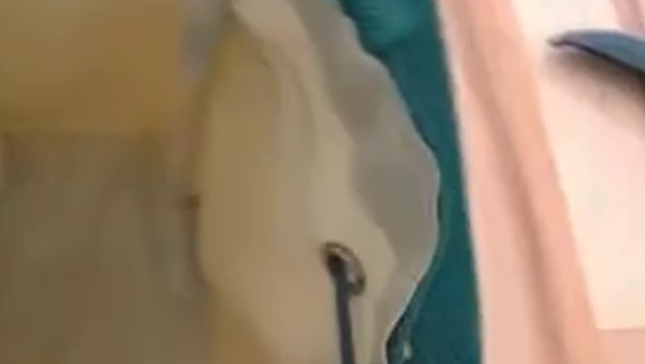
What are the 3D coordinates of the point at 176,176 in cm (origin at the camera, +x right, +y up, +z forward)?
(-4.9, 0.1, 25.8)

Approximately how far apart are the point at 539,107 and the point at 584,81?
0.02 m

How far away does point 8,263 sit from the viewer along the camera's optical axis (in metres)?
0.24

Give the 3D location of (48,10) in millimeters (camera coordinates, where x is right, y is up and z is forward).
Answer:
(-78, 48, 221)

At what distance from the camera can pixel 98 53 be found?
0.771 feet

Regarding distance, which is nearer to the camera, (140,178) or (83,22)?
(83,22)

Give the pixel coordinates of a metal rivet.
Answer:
(353, 270)

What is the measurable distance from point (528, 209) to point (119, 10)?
156 mm

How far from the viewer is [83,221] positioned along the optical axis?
249 mm

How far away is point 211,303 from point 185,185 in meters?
0.04

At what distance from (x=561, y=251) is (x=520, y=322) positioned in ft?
0.11

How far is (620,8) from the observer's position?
33.9 centimetres

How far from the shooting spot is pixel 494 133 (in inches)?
11.71

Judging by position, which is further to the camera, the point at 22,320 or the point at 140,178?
the point at 140,178

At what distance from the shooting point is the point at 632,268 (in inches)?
10.82

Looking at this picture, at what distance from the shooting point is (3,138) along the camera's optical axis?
0.855 ft

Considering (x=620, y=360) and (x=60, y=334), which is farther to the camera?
(x=620, y=360)

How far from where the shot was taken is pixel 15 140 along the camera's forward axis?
0.26 meters
